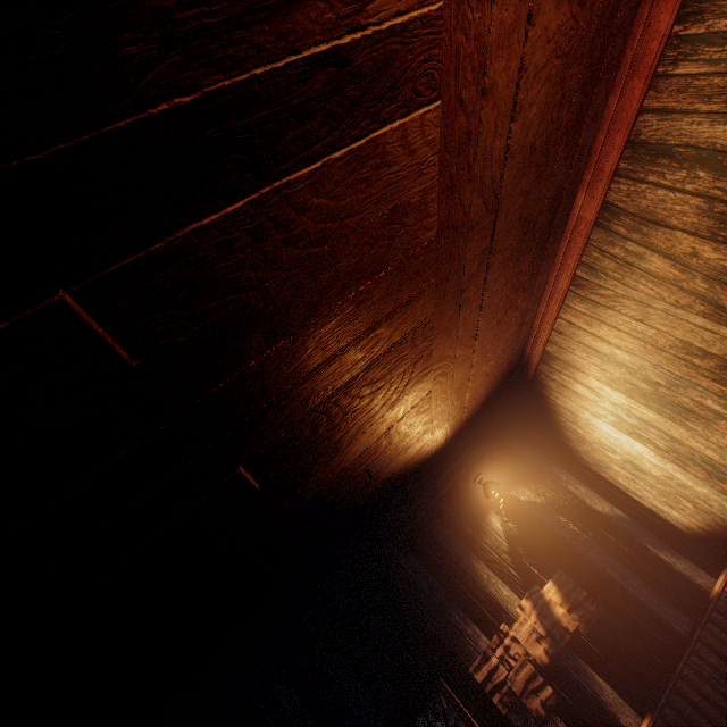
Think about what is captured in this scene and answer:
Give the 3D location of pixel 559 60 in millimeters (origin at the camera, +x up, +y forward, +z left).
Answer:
(1648, 1979, -1067)

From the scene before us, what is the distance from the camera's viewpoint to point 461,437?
5020mm

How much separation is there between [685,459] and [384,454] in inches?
134

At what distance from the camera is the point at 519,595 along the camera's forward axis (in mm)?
4488

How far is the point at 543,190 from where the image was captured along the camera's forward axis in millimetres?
2674

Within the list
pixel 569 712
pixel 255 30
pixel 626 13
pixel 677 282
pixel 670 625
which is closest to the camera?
pixel 255 30

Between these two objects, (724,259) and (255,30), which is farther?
(724,259)

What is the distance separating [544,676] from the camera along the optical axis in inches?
158

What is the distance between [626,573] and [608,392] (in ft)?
7.53

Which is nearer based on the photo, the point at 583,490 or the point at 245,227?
the point at 245,227

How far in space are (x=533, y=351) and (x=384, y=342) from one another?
124 inches

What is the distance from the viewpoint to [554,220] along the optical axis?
3121mm

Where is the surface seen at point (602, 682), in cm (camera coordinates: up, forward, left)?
(-344, 393, -258)

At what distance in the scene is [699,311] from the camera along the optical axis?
9.98 ft

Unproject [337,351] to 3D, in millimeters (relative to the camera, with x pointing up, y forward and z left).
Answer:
(67, 2053, 144)

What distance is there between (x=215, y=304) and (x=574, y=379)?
4.51m

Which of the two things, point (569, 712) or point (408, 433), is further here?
point (569, 712)

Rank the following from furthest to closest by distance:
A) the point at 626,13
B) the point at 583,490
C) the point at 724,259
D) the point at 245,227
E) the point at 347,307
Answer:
the point at 583,490 > the point at 724,259 > the point at 626,13 > the point at 347,307 > the point at 245,227

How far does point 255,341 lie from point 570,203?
3038 millimetres

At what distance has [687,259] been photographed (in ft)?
9.46

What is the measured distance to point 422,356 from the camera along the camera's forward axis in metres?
2.80

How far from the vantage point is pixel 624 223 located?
3.07m

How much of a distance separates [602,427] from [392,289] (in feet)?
13.4
